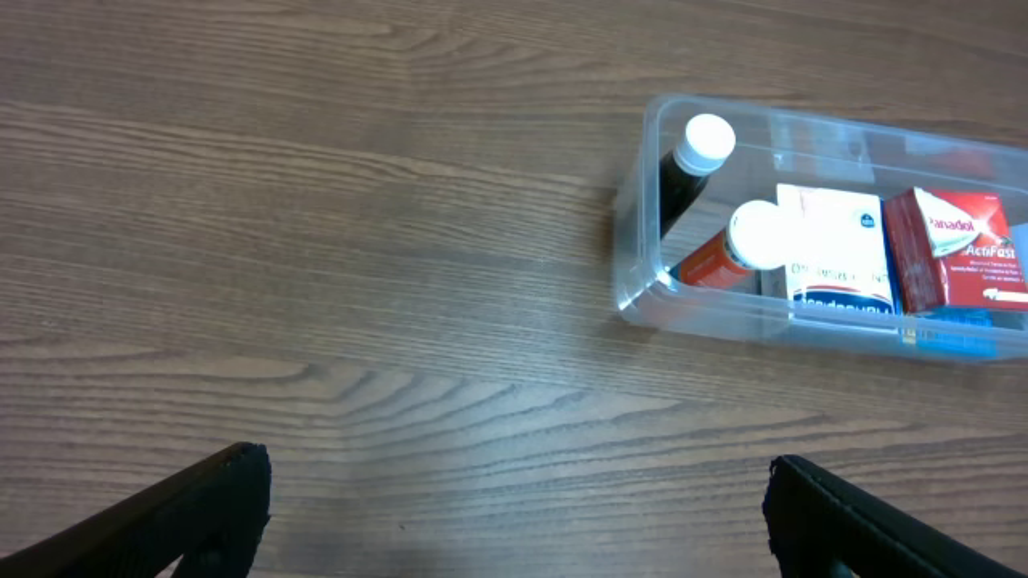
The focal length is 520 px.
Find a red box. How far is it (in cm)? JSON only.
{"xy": [958, 267], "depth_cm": 34.3}
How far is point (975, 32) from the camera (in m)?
0.520
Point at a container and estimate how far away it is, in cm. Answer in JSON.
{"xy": [797, 150], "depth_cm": 35.3}
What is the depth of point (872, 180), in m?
0.376
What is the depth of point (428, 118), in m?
0.405
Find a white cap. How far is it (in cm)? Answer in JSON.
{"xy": [704, 146], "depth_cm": 29.0}
